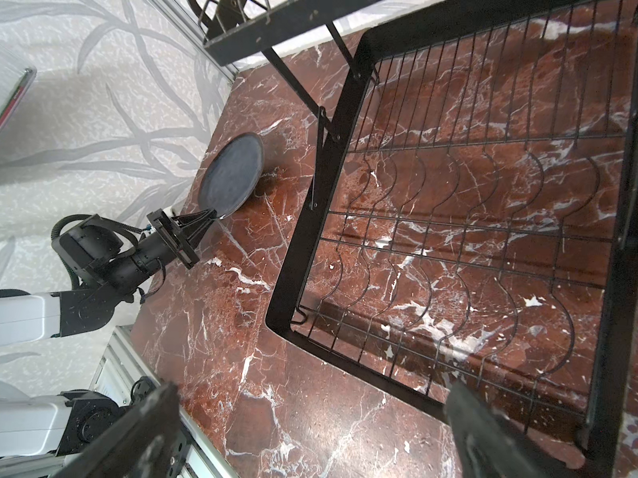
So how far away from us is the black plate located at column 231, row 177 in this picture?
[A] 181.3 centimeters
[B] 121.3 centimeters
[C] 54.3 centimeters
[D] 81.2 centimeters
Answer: C
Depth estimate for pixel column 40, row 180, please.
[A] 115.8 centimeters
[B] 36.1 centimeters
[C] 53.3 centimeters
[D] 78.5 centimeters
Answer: C
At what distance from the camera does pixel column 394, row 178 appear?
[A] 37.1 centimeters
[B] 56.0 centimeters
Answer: A
